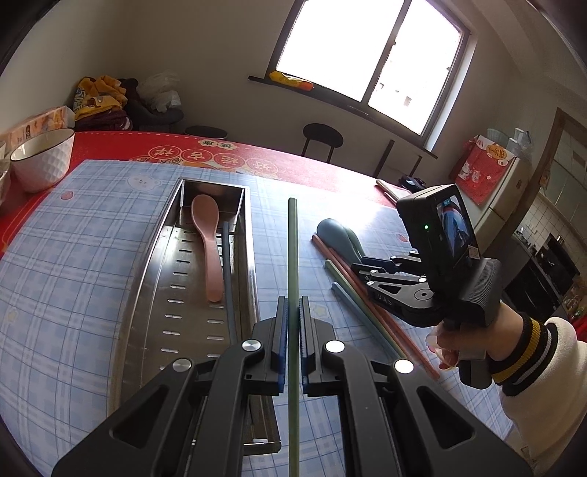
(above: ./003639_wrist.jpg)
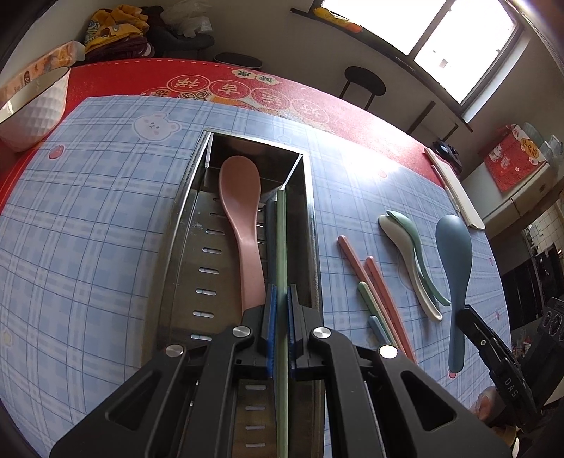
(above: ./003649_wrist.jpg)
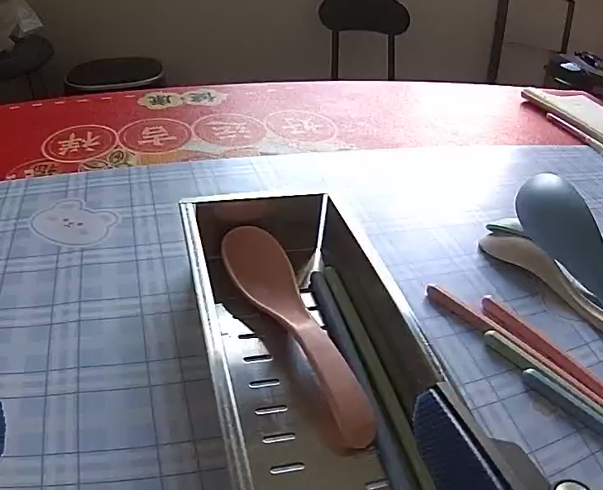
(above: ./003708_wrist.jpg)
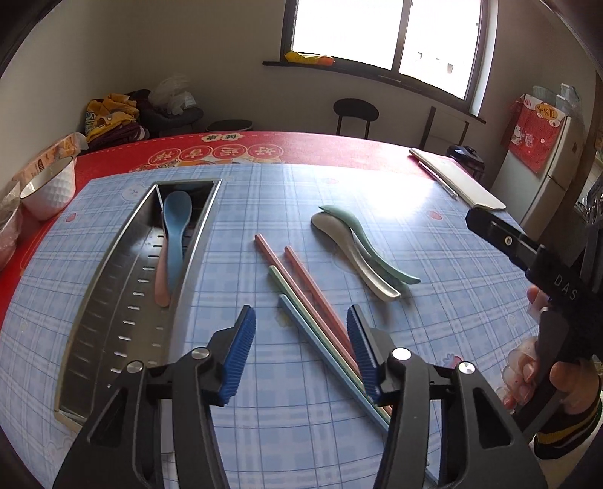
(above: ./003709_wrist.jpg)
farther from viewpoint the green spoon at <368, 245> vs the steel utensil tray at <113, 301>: green spoon
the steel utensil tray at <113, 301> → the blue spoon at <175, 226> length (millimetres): 105
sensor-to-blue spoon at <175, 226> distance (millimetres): 224
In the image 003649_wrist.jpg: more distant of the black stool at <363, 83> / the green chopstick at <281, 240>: black stool
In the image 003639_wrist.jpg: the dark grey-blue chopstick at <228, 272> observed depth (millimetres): 220
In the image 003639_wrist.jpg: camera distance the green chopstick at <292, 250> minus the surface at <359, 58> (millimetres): -932
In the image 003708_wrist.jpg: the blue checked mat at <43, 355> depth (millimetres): 232
